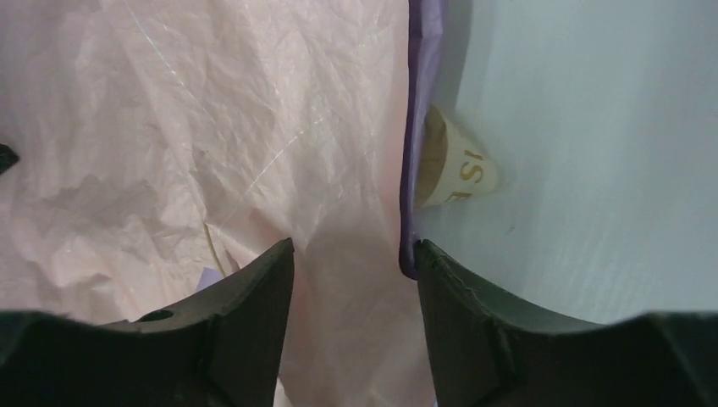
Q: Can you tell how far the spot at (147, 197) is from the camera? Answer in a sentence.
A: The camera's distance to the spot at (147, 197) comes out to 204 mm.
Q: Please report the distance between the lens and the spot at (529, 77). Answer in a sentence.
A: The spot at (529, 77) lies at roughly 144 mm from the camera.
Q: Order the spot at (526, 325) and the spot at (436, 101) by distance to the camera: which is closest? Answer in a sentence.
A: Looking at the spot at (526, 325) and the spot at (436, 101), what sits nearer the lens is the spot at (526, 325).
Q: Give me the direct distance from the spot at (528, 192) to the spot at (420, 279). Answer in a sentence.
A: The 3D distance between the spot at (528, 192) and the spot at (420, 279) comes to 57 mm.
